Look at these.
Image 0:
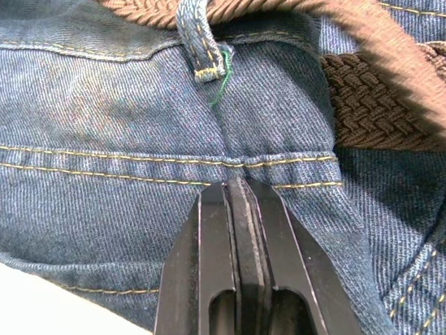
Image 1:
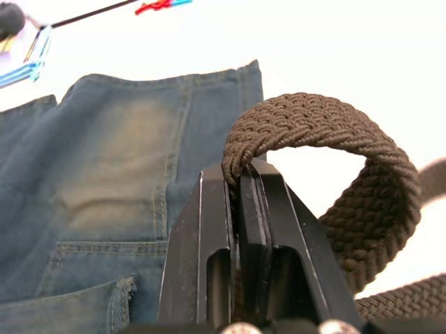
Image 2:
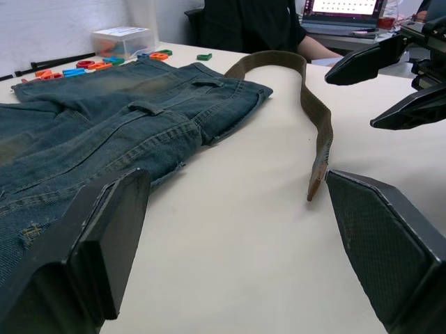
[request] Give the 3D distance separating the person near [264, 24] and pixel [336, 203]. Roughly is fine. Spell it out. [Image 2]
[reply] Ninety-four centimetres
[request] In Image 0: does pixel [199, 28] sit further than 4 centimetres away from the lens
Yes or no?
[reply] Yes
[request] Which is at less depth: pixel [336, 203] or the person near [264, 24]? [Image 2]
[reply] Pixel [336, 203]
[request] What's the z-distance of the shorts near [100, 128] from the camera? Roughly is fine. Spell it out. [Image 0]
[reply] Eleven centimetres
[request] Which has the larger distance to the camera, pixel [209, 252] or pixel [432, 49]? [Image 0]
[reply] Pixel [432, 49]
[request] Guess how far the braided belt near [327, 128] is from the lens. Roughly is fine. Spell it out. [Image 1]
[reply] Seven centimetres
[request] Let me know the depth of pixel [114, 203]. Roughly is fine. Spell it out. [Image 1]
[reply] Twenty-four centimetres
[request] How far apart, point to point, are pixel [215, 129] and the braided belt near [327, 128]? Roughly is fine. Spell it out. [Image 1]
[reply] Twenty-one centimetres
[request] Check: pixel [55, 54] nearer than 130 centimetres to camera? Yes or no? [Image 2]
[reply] Yes
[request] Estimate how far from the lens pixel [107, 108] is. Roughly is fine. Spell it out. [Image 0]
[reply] Eleven centimetres
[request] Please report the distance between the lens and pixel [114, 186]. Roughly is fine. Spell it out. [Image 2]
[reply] Seven centimetres
